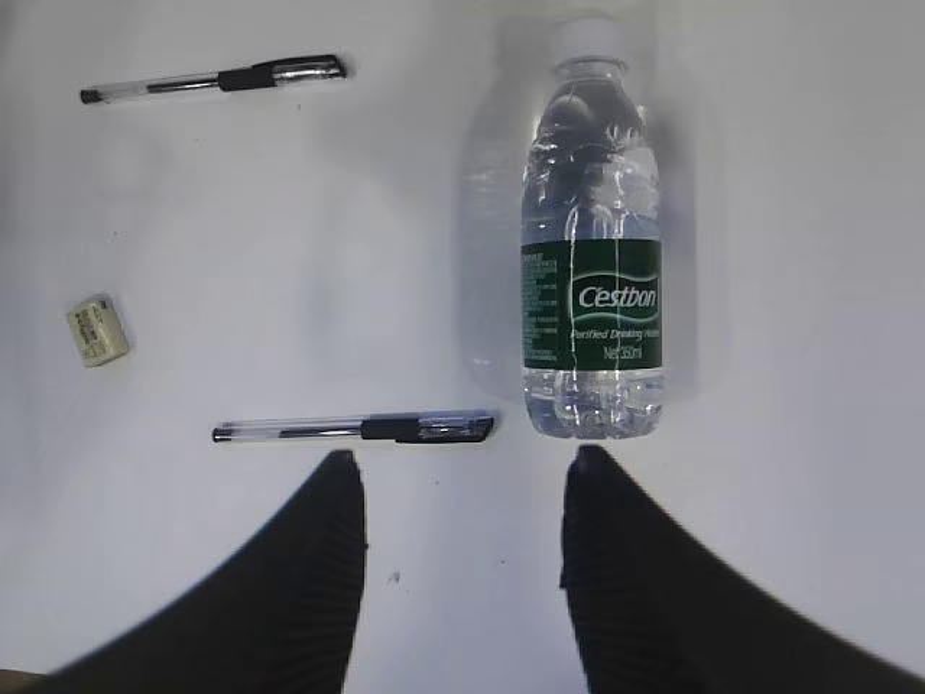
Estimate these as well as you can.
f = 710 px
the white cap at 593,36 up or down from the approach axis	up
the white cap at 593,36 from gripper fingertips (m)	0.23
